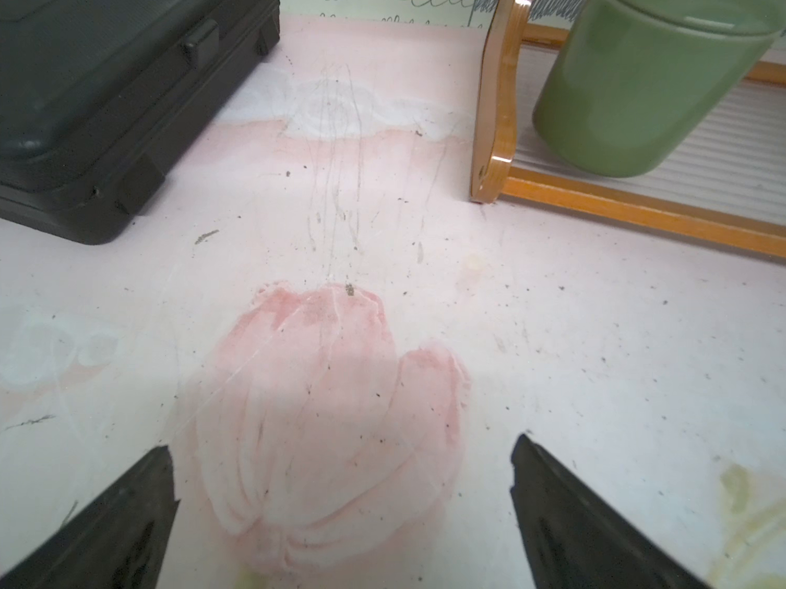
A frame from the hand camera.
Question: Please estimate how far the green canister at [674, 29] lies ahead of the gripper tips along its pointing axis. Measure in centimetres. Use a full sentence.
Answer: In the pointing direction, the distance still to close between the jaws and the green canister at [674, 29] is 10.2 centimetres.

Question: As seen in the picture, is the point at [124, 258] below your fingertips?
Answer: No.

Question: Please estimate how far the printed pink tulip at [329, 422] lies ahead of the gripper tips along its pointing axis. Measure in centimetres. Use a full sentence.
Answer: In the pointing direction, the distance still to close between the jaws and the printed pink tulip at [329, 422] is 3.7 centimetres.

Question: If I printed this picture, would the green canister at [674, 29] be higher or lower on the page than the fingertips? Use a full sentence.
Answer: The green canister at [674, 29] is higher in the picture.

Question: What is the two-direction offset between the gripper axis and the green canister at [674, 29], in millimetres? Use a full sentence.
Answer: Aligning the claw with the green canister at [674, 29] in the gripper's own frame takes 130 millimetres right and 104 millimetres up.

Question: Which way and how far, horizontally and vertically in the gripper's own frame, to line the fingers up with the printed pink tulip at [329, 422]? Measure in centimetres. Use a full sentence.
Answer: To center the printed pink tulip at [329, 422] on the tool axis, the gripper moves 0.6 centimetres left and 2.7 centimetres down.

